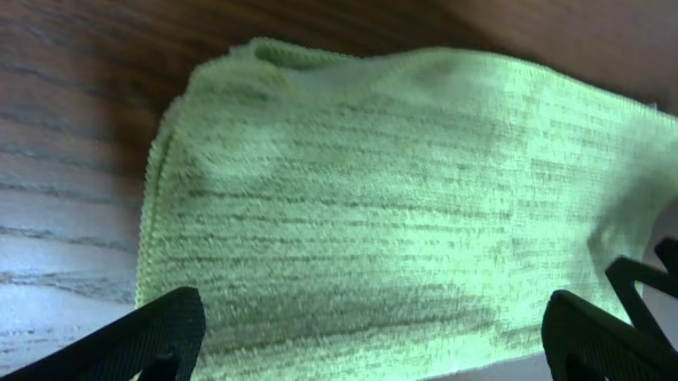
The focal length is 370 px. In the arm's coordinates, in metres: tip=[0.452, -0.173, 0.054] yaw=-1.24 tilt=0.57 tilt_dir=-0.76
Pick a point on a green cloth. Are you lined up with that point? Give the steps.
Green cloth: pixel (391, 192)
Where the gripper would land: (294, 236)
Gap right in the picture ≈ 0.042 m
Gap up in the picture ≈ 0.013 m
Picture right, in the arm's axes = (cos(yaw), sin(yaw)) = (cos(-1.24), sin(-1.24)) = (0.325, -0.946)
Picture up, in the arm's axes = (-sin(yaw), cos(yaw)) = (0.946, 0.325)
Move = gap right * picture right + gap up * picture up = 0.042 * (0.325, -0.946) + 0.013 * (0.946, 0.325) = (0.026, -0.036) m
Goal = tip + move = (0.452, -0.173) + (0.026, -0.036) = (0.478, -0.209) m
Length of the move = sqrt(0.026^2 + (-0.036)^2) = 0.044 m
Lined up (within 0.02 m)? 0.044 >= 0.02, so no
